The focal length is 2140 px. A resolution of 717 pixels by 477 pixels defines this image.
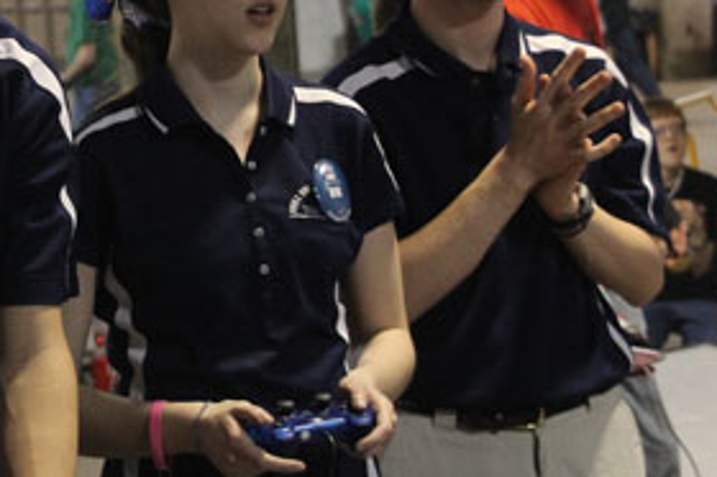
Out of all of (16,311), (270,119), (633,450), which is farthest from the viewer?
(633,450)

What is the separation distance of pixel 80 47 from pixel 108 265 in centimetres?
1000

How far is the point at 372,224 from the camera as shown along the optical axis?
2710mm

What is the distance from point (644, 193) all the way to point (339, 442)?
2.69 feet

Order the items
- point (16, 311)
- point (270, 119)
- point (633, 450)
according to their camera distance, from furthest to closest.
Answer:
1. point (633, 450)
2. point (270, 119)
3. point (16, 311)

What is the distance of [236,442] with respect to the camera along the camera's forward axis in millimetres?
2407

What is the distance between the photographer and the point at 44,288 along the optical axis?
2230 millimetres

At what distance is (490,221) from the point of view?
285 cm

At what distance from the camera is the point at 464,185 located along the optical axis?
2.99m

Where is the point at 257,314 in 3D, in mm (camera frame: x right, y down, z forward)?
(-122, 91, 2570)

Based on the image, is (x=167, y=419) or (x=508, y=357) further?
(x=508, y=357)

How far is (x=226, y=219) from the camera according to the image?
2576 millimetres

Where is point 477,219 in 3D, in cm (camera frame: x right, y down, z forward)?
(16, -3, 285)

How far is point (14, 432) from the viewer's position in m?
2.20

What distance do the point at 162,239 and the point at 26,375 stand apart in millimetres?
381

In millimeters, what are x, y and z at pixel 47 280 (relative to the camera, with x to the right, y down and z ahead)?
(-325, 44, 2230)

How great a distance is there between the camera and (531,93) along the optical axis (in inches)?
110

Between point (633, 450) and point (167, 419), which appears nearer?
point (167, 419)

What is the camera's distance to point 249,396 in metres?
2.56

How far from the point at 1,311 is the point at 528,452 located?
1049mm

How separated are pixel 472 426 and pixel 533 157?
438 mm

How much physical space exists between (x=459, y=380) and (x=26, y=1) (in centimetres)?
2592

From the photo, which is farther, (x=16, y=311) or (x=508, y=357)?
(x=508, y=357)
